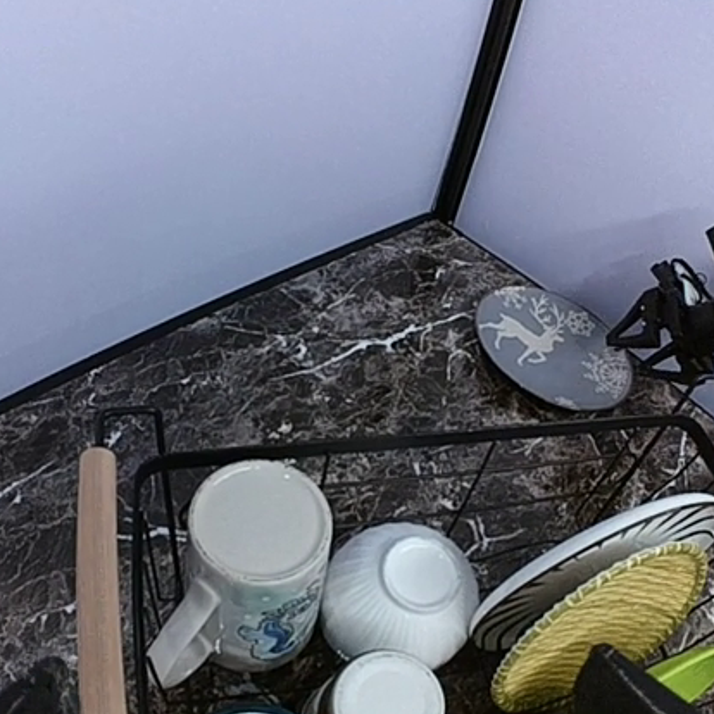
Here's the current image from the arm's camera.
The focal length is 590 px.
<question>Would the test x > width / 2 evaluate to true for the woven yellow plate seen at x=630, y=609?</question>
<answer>yes</answer>
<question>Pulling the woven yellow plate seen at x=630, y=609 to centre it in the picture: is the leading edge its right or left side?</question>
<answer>left</answer>
